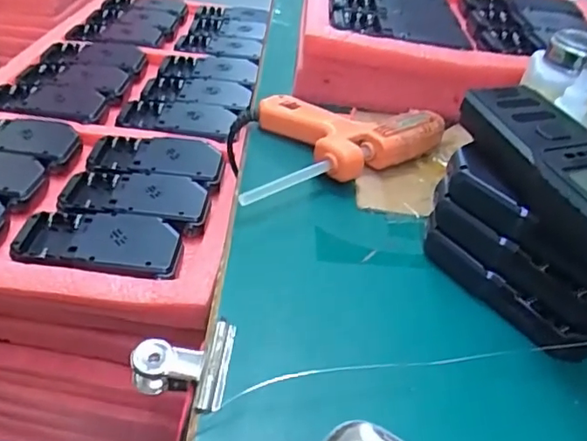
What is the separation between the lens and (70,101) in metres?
0.573

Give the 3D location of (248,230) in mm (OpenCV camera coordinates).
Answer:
(-28, 6, 357)

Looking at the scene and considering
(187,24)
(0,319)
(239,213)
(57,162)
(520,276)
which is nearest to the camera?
(520,276)

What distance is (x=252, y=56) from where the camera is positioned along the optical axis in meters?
0.690

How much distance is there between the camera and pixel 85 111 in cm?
55.3

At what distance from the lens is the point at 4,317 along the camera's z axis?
441 millimetres

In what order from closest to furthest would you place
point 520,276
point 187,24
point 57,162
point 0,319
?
point 520,276
point 0,319
point 57,162
point 187,24

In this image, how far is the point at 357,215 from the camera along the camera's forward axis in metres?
0.384

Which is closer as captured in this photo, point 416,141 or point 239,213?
point 239,213

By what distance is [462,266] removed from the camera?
1.096 feet

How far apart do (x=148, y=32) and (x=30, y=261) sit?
16.78 inches

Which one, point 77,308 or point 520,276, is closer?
point 520,276

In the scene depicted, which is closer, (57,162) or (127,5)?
(57,162)

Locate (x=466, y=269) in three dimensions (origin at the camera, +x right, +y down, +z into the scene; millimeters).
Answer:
(99, 28, 332)

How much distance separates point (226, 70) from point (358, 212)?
0.347 meters

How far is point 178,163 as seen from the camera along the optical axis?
505mm

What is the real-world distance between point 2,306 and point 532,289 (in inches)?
14.21

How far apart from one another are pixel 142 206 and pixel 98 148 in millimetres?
111

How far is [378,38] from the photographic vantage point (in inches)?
18.92

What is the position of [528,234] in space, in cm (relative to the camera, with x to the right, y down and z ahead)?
(12.1, 0.7, 30.0)

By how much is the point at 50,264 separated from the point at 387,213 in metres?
0.232

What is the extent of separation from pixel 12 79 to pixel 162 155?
8.57 inches

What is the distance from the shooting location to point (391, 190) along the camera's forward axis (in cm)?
40.6
